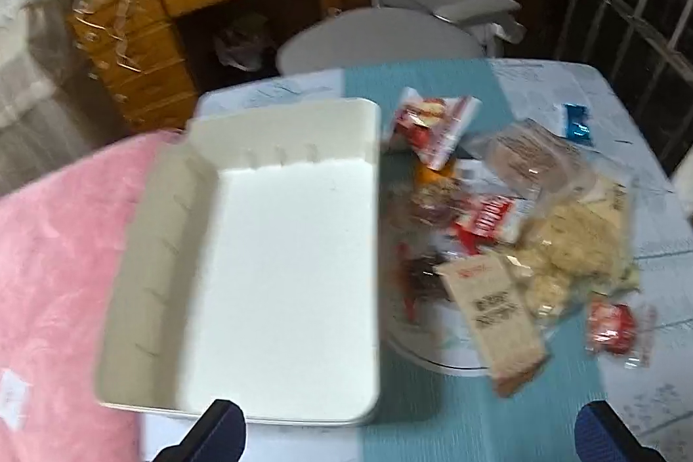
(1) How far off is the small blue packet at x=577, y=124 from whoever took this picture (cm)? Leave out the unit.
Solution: 46.8
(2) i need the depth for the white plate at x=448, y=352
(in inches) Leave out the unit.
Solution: 14.2
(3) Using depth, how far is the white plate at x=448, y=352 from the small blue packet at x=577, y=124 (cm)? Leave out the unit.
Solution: 35.2
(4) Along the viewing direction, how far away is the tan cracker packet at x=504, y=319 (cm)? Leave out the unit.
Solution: 35.5
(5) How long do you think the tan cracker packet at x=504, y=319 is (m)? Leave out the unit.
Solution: 0.125
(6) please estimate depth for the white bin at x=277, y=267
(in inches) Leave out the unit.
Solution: 15.7
